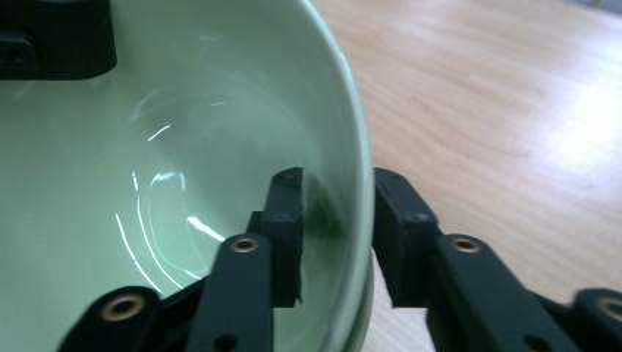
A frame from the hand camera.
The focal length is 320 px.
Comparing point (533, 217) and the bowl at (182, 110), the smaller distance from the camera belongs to the bowl at (182, 110).
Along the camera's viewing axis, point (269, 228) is 0.072 meters out.
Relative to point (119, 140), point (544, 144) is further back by 0.089 meters.
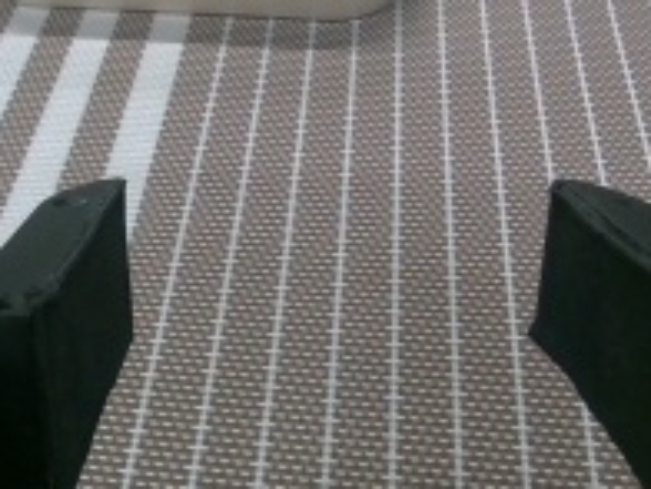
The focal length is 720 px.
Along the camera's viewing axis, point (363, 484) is 0.144 meters out.
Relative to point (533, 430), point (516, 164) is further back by 0.037 meters.
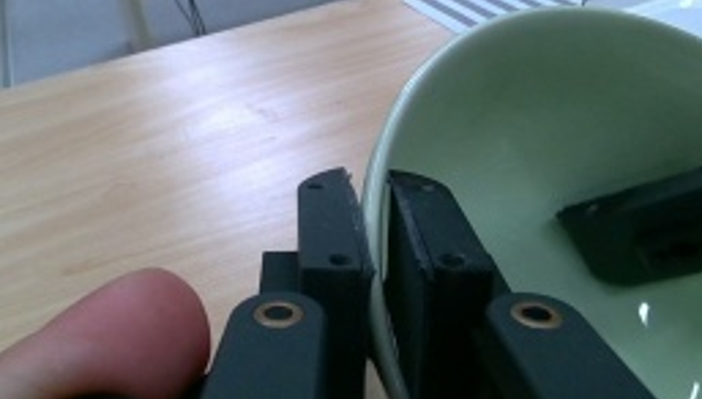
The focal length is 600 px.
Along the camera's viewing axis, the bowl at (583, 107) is 0.148 meters out.
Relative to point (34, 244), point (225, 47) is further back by 0.178 meters.
